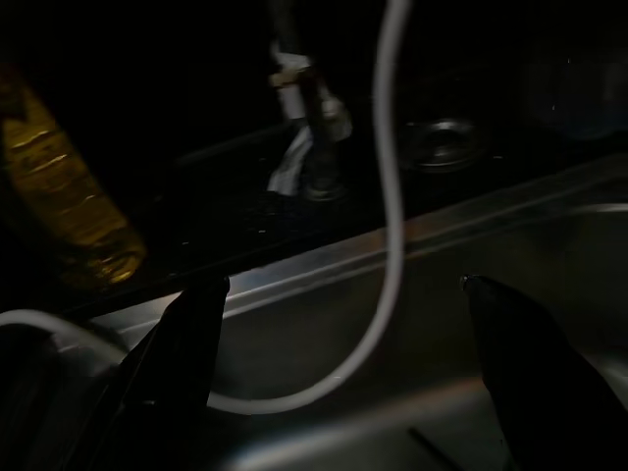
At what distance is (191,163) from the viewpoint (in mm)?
360

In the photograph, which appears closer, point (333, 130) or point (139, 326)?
point (333, 130)

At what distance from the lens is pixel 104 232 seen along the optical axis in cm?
32.2

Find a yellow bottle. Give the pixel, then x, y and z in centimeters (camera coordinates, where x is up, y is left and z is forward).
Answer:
[60,196], at (2.1, 19.8, 30.4)

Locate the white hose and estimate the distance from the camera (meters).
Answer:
[388, 176], 0.279 meters

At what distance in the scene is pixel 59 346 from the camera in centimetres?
32.3

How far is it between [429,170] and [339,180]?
75mm

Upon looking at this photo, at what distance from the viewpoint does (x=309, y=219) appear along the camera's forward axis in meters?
0.331

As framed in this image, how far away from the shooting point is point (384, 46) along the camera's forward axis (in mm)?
218

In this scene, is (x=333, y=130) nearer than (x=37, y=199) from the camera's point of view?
Yes

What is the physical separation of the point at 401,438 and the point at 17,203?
0.396 m

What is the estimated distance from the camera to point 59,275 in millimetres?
339

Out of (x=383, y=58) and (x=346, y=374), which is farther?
(x=346, y=374)

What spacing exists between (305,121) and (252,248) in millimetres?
120

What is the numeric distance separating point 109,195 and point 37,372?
0.494 feet

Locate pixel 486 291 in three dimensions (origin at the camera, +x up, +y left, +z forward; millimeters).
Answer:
(-16, -41, 96)

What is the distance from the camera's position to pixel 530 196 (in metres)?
0.311

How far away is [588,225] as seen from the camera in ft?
1.000

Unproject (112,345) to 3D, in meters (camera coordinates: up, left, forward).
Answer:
(-0.095, 0.160, 0.308)
